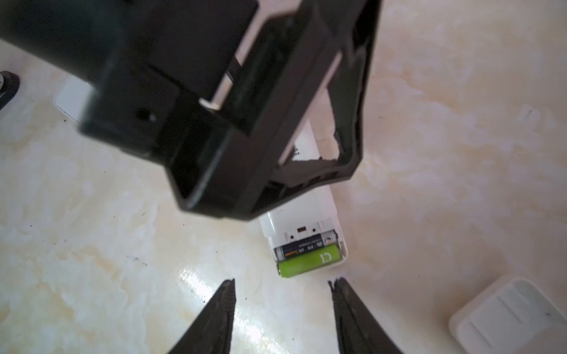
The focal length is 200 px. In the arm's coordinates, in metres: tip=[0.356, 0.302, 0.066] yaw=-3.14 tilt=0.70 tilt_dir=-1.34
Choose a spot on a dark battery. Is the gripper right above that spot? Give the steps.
Dark battery: pixel (302, 245)
Spot straight below the gripper: (291, 270)
Error right in the picture ≈ 0.008 m
Error up in the picture ≈ 0.016 m
Picture right, in the arm's axes = (cos(yaw), sin(yaw)) = (cos(-3.14), sin(-3.14)) = (-1.000, -0.002)
Picture up, in the arm's axes = (-sin(yaw), cos(yaw)) = (0.002, -1.000)
Move = error right * picture right + error up * picture up = 0.008 * (-1.000, -0.002) + 0.016 * (0.002, -1.000) = (-0.008, -0.016) m
New position = tip + move = (0.356, 0.302) + (-0.008, -0.016) = (0.348, 0.286) m
Length of the move = sqrt((-0.008)^2 + (-0.016)^2) = 0.018 m
Lined up (within 0.02 m)? 0.018 < 0.02, so yes
